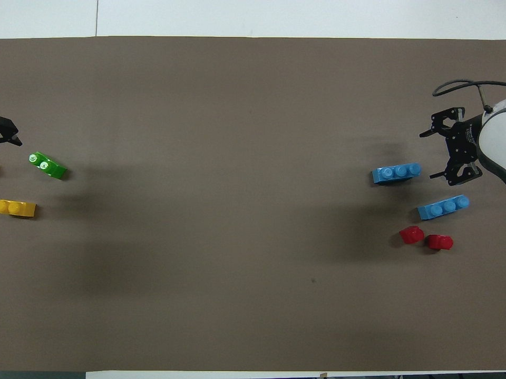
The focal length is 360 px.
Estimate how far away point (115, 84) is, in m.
0.886
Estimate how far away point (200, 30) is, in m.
0.903
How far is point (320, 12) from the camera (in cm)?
91.3
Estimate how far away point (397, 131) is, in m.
0.876
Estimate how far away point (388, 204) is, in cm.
85.2
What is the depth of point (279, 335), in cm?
81.9
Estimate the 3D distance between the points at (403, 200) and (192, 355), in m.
0.605
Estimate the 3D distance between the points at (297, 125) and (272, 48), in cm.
20.3
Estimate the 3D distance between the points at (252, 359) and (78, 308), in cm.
40.8
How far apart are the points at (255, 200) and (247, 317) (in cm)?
26.9
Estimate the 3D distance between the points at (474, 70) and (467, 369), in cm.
70.7
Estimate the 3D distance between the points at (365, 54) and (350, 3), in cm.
14.3
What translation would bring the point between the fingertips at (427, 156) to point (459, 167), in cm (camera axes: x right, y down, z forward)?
2.1, 2.9, -8.1
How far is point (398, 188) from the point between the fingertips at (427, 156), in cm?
10.5
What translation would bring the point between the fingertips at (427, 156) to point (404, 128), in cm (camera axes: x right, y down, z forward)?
-1.3, -7.6, 9.0
